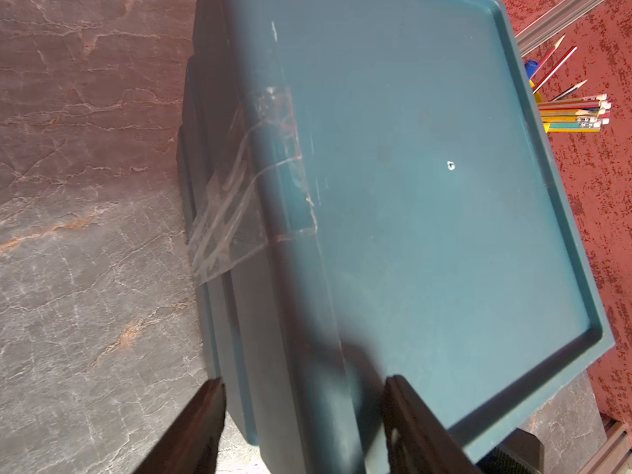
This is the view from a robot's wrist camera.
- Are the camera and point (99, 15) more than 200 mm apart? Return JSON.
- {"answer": true}
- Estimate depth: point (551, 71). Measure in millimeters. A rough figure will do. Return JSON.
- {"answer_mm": 417}
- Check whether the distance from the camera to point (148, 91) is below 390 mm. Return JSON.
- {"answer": true}
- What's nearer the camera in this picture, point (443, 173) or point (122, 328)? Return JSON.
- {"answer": "point (443, 173)"}
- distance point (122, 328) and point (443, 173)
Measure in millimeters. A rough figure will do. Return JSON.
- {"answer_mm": 270}
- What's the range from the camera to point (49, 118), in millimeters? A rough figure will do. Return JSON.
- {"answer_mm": 248}
